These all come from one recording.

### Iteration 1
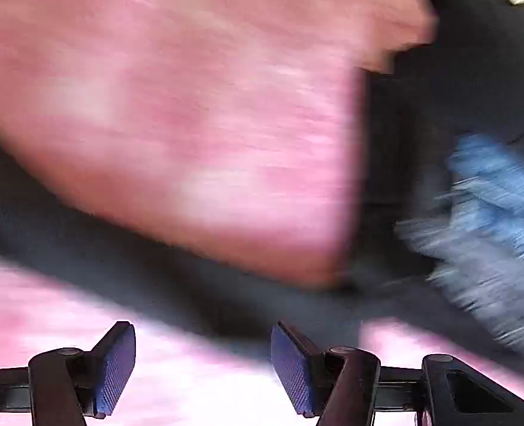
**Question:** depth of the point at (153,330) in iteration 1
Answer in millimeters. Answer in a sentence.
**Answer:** The depth is 220 millimeters.


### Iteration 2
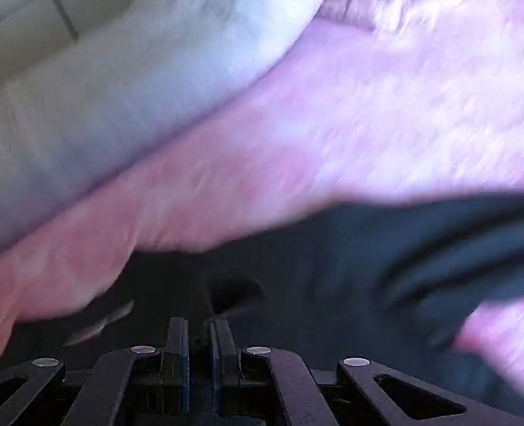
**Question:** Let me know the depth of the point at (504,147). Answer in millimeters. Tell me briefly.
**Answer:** Maybe 341 millimeters.


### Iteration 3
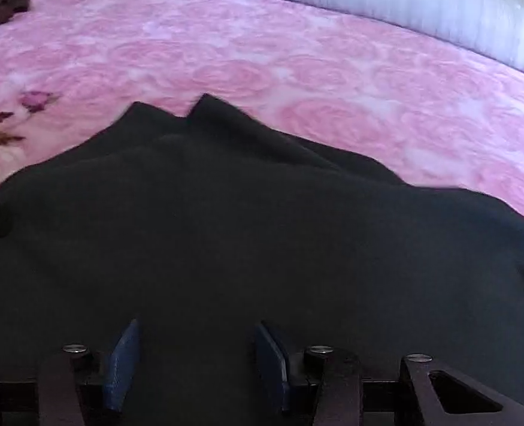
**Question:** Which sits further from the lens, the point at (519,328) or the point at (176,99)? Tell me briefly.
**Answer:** Probably the point at (176,99).

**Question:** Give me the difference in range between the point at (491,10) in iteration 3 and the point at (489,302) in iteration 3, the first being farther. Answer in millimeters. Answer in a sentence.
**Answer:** Depth difference is 462 millimeters.

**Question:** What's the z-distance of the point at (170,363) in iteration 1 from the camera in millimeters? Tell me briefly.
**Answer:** Around 215 millimeters.

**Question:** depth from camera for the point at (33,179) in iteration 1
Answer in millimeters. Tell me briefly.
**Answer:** Somewhere near 232 millimeters.

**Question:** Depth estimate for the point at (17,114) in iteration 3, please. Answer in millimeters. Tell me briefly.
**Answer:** 287 millimeters.

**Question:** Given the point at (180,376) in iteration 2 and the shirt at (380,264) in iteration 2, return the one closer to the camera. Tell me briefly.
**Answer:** The point at (180,376) in iteration 2, I think.

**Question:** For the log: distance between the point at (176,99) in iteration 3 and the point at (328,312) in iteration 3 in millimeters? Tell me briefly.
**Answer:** Best guess: 224 millimeters.

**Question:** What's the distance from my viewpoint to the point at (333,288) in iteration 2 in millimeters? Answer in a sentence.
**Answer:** I'd say 300 millimeters.

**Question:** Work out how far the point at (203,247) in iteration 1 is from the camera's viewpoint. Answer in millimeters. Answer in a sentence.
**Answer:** Its depth is about 249 millimeters.

